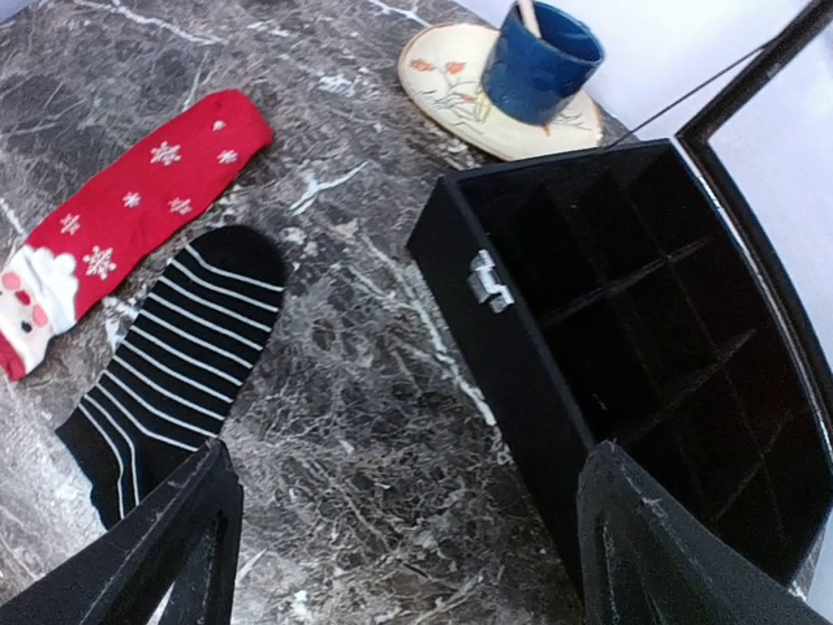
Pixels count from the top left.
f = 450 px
> Does the red sock at (85, 248) appear somewhere other than left of the photo's centre?
1. no
2. yes
1
> In a left-right mirrored copy of the photo, which side of the black striped sock at (175, 376) is the blue cup on, left or right?
1. right
2. left
2
> To keep a tool well away from the blue cup, on which side of the red sock at (85, 248) should it wait, right or left in the image?
1. left
2. right
1
> To slide the black compartment box at (596, 292) toward the centre of the photo, which side of it should you push on, left or right?
1. left
2. right
2
